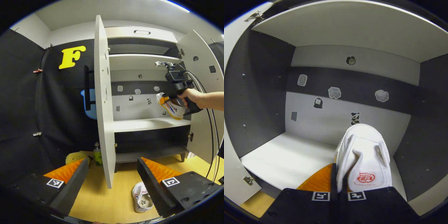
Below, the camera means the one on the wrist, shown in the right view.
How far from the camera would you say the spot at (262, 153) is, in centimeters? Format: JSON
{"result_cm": 25.9}

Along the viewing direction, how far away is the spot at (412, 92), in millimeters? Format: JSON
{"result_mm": 297}

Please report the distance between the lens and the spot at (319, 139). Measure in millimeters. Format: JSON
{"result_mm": 422}

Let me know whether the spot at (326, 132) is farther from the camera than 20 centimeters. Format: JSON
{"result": true}

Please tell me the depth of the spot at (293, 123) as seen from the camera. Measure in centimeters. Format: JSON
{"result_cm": 43.3}

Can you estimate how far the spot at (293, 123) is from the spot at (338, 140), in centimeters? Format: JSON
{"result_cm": 20.8}

